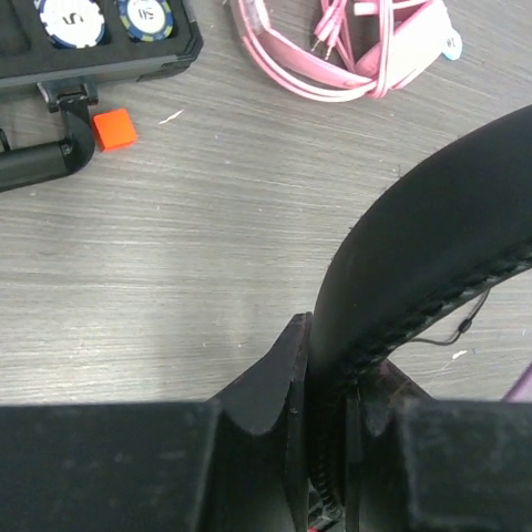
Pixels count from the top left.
Q: If you walked around to the far side and faced the camera, would the small orange cube located at 116,135 be on your right or left relative to the pink headphones?
A: Right.
Q: Drag the pink headphones horizontally toward the nearest side edge of the frame. Which of its sides is at the front, left or right?
A: Right.
Q: The small orange cube located at 116,135 sits toward which compass direction, east or west, if this photo was taken with the camera level and looking south?
A: East.
